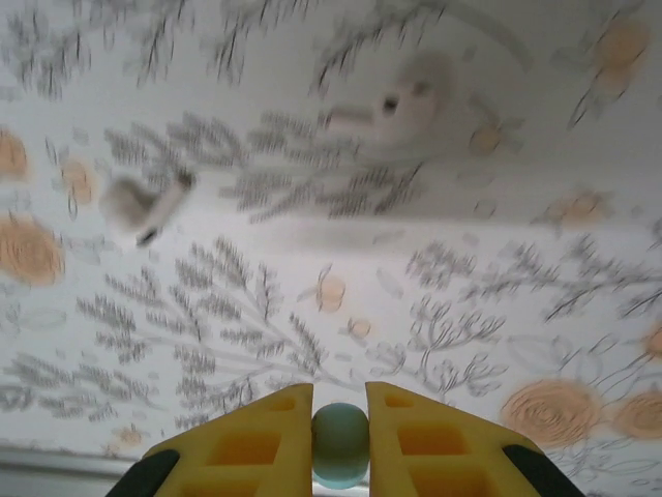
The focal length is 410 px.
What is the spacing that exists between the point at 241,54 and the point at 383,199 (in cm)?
6.3

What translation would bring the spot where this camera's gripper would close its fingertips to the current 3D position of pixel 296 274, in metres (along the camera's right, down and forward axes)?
(-0.015, -0.026, 0.058)

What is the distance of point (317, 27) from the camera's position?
0.383 ft

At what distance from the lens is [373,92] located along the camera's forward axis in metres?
0.123

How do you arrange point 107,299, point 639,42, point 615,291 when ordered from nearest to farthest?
point 639,42 < point 615,291 < point 107,299

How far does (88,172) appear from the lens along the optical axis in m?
0.141

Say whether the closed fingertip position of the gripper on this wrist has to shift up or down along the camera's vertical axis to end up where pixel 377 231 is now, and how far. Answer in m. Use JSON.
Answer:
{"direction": "up", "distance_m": 0.041}

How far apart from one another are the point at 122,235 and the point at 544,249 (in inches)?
5.77

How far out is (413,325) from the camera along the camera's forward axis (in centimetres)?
15.6

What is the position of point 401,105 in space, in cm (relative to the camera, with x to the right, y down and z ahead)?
(2.1, -4.4, 12.3)

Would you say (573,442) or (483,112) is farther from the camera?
(573,442)

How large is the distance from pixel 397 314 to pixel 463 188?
53mm

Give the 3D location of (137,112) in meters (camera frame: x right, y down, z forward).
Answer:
(-0.064, -0.044, 0.131)

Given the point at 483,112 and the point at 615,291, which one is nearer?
the point at 483,112

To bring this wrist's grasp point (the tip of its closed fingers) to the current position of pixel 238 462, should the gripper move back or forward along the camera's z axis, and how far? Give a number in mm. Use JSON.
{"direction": "back", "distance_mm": 21}

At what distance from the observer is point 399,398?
3.22 inches

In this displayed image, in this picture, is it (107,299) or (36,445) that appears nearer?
(107,299)

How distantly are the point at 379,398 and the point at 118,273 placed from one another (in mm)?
122

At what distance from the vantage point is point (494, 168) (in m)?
0.129

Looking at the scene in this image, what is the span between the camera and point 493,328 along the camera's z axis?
0.502ft

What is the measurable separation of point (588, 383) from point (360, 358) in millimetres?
91

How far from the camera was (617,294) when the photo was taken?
14.3 centimetres

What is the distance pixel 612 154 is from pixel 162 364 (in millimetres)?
187

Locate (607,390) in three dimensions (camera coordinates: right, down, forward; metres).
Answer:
(0.110, 0.057, 0.160)

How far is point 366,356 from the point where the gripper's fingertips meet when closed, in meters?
0.072

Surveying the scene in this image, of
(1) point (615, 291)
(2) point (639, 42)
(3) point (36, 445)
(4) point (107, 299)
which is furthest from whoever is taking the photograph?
(3) point (36, 445)

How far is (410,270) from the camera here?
14.6cm
